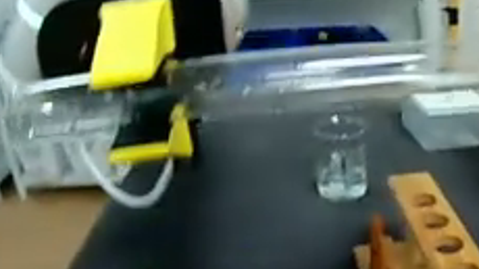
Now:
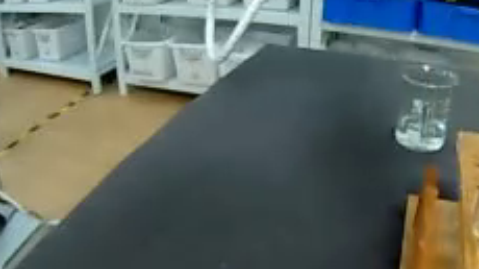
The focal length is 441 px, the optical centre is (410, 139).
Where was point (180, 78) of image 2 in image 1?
[76, 171]
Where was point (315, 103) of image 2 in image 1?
[230, 176]
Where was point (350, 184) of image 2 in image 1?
[294, 250]
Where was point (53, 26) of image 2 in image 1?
out of view
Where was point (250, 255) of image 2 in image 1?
out of view
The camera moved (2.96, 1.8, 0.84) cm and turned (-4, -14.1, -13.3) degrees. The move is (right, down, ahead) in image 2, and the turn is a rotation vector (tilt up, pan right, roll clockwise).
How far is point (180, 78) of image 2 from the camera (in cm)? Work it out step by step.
Match in image 1: (76, 171)
Lens distortion: too large to triangulate
Depth by eye ≈ 210.0 cm
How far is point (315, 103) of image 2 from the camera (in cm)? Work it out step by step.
Match in image 1: (230, 176)
Lens distortion: too large to triangulate
Depth by eye ≈ 58.4 cm
